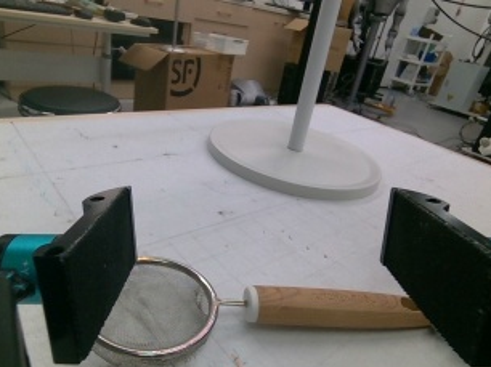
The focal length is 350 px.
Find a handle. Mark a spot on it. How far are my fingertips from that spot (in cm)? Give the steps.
Where the fingertips would meet: at (256, 215), depth ~ 11.4 cm
Handle: at (284, 306), depth ~ 18.7 cm
Forward = object depth - fingertip depth = 18.7 - 11.4 = 7.3 cm
Right of the fingertips ~ 2.2 cm
Down from the fingertips ~ 5.4 cm
Straight-line distance = sqrt(forward**2 + right**2 + down**2) = sqrt(7.3**2 + 2.2**2 + 5.4**2) = 9.3 cm
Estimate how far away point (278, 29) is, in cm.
315.4
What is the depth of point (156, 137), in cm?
41.9
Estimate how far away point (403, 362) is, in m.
0.190
